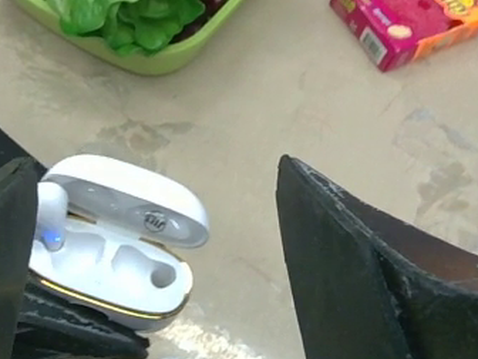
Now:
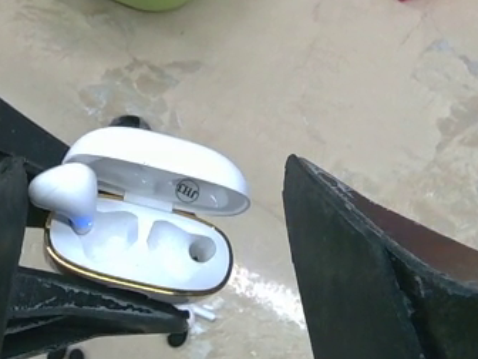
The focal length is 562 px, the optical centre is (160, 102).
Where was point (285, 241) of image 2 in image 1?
[267, 298]
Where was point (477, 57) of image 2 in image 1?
[455, 126]
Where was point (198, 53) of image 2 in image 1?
[189, 115]
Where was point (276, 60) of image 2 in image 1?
[263, 124]
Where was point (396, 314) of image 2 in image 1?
on the gripper
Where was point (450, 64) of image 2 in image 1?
[429, 132]
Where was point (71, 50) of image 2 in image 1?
[70, 109]
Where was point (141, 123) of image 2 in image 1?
hidden
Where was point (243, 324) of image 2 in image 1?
out of view
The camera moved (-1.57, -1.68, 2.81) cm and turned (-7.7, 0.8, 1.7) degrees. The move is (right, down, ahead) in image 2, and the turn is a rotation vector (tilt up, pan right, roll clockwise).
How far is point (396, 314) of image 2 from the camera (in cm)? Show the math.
Match in image 1: it moves with the camera, so can't triangulate
Depth by eye ≈ 7.8 cm
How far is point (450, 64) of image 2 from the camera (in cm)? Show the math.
Match in image 1: (429, 132)
Lens distortion: small
Corrected for the turn = (429, 132) rotated by (7.7, -0.8, -1.7) degrees = (420, 49)
Disparity in x = 420 - 450 = -30 px
Pixels from centre = 420 - 160 = 260 px
Depth = (focal length × move right - pixels from centre × move ahead) / disparity = (562 × (-1.57) - 260 × 2.81) / (-30) = (-882.34 - 730.6) / (-30) = -1612.94 / (-30) = 53.8 cm
